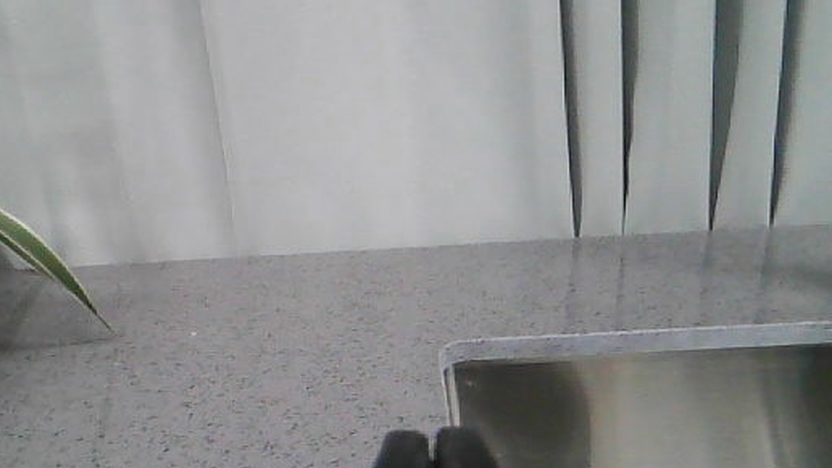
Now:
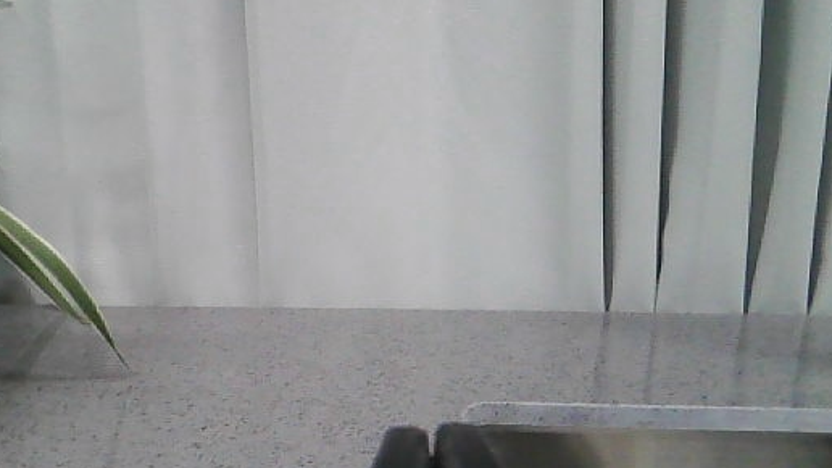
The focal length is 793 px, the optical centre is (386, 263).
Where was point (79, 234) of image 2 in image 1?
[50, 198]
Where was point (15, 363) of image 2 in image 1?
[0, 333]
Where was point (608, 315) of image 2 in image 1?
[578, 241]
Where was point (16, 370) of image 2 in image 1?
[3, 340]
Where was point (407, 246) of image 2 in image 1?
[378, 186]
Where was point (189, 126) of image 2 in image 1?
[149, 81]
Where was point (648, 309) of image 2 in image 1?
[617, 231]
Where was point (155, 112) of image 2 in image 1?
[113, 69]
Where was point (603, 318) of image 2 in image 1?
[573, 245]
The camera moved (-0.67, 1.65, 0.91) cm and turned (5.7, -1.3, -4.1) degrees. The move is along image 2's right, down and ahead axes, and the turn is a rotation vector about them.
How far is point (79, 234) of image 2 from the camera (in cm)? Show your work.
In image 1: (50, 198)
Lens distortion: small
With the camera's turn undone = (50, 198) rotated by (-5.7, 1.3, 4.1) degrees = (75, 254)
Shift in y = 254 - 234 = 20 px
Pixels from centre = 254 - 263 = -9 px
Depth = (focal length · move down - pixels from centre · move ahead) / shift = (793 · 1.65 - (-9) · 0.91) / 20 = (1308.45 - (-8.19)) / 20 = 1316.64 / 20 = 65.8 cm
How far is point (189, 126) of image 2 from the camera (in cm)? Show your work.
In image 1: (149, 81)
Lens distortion: small
With the camera's turn undone = (149, 81) rotated by (-5.7, 1.3, 4.1) degrees = (183, 148)
Shift in y = 148 - 126 = 22 px
Pixels from centre = 148 - 263 = -115 px
Depth = (focal length · move down - pixels from centre · move ahead) / shift = (793 · 1.65 - (-115) · 0.91) / 22 = (1308.45 - (-104.65)) / 22 = 1413.1 / 22 = 64.2 cm
